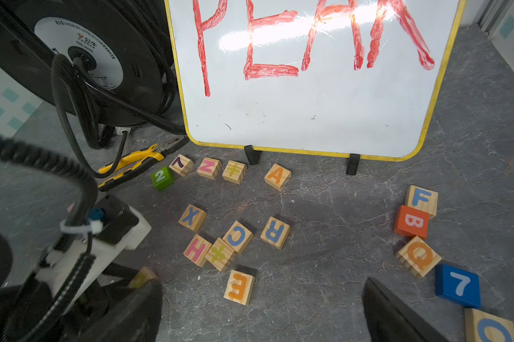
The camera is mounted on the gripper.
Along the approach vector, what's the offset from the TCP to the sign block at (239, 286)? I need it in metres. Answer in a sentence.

The axial distance from the jaws to the sign block at (239, 286) is 0.103 metres.

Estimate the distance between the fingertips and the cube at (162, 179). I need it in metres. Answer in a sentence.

The cube at (162, 179) lies roughly 0.314 metres from the fingertips.

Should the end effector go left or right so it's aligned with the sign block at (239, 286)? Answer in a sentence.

Aligning the TCP with the sign block at (239, 286) requires a shift to the left.

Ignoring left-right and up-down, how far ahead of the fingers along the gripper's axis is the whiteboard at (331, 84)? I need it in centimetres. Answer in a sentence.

To be level with the whiteboard at (331, 84), the gripper must still advance 23.4 centimetres.

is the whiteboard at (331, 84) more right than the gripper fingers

Yes

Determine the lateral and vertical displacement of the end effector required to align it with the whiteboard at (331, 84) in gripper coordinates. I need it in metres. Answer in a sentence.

The alignment correction needed for the whiteboard at (331, 84) in the gripper's own frame is 0.090 metres right and 0.069 metres up.

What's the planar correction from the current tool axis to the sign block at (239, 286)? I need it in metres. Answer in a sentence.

The sideways and vertical offset from the gripper's axis to the sign block at (239, 286) is 0.028 metres left and 0.131 metres down.

